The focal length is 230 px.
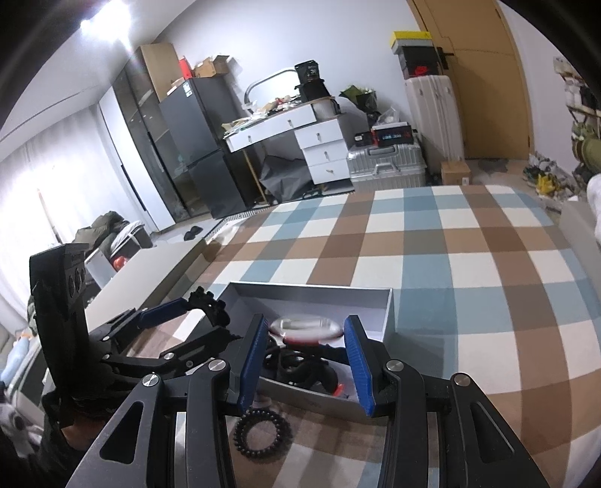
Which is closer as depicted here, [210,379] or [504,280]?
[210,379]

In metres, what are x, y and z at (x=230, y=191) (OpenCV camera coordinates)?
(-0.719, -0.651, 2.015)

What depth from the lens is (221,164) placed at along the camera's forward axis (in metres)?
1.84

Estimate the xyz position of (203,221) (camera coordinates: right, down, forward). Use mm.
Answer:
(-1179, -445, 2417)

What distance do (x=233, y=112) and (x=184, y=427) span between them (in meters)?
2.42

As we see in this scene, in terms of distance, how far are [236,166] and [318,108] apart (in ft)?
3.06

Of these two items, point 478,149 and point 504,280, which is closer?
point 504,280

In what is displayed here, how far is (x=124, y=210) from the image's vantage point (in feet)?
8.30

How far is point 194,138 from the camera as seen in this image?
1707 millimetres

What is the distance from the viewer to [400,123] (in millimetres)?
1104

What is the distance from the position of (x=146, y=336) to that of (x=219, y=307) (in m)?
0.28

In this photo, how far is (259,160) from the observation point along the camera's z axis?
2.04 m

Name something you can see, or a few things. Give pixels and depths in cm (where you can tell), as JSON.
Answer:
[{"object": "loose spiral tie", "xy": [263, 432]}, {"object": "box", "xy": [312, 291], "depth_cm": 21.5}, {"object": "headband", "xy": [210, 308], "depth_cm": 18.1}, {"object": "cloth", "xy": [470, 263], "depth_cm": 24.1}, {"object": "red underside", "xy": [301, 342]}]

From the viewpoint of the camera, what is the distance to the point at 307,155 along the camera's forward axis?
161.8 centimetres

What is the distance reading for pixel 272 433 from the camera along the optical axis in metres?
0.16

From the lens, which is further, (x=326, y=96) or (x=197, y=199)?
(x=197, y=199)

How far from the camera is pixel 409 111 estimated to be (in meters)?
1.45

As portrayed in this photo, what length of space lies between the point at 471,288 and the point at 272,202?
196.3 cm
